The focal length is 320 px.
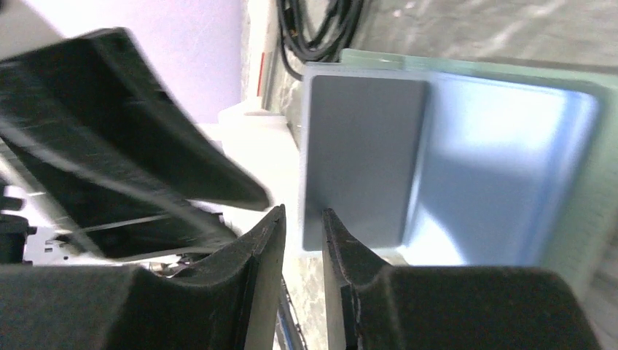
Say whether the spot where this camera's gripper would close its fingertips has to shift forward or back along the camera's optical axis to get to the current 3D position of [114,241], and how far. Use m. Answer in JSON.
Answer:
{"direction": "forward", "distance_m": 0.019}

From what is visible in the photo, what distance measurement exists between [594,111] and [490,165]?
3.4cm

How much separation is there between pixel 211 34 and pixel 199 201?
1.942ft

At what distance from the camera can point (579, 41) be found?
0.09 meters

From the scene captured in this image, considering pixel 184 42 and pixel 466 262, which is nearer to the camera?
pixel 466 262

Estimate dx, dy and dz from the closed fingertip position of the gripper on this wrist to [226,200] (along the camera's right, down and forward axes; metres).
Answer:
(-0.043, -0.004, 0.026)

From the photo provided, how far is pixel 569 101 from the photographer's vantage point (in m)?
0.09

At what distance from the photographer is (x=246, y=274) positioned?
2.95 inches

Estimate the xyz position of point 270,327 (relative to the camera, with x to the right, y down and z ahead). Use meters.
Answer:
(-0.015, 0.054, 0.110)

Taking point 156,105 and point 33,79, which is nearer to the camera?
point 33,79

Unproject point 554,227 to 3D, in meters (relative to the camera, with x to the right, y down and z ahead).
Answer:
(0.077, 0.017, 0.100)

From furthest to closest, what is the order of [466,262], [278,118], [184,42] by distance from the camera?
[184,42] > [278,118] > [466,262]

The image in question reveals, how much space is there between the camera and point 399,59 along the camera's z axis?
0.17 meters

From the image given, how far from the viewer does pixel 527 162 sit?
0.10m

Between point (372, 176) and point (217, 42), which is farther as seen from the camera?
point (217, 42)

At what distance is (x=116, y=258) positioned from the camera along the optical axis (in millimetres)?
165

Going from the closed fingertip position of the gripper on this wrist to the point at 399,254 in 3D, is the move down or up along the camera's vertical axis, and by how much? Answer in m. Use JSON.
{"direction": "down", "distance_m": 0.026}

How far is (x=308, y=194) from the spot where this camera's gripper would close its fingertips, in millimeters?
10

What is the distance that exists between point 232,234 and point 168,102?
0.08 metres

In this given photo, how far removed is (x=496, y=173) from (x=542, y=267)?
34mm

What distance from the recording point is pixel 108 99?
6.35 inches

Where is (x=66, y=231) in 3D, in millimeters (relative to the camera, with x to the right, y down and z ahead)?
(-128, 30, 161)

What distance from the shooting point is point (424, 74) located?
0.471 ft

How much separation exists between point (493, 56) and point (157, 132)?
0.518 ft

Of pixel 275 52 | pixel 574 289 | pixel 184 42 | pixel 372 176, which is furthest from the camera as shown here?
pixel 184 42

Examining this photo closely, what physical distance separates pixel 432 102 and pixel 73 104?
0.562 ft

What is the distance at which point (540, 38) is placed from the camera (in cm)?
10.1
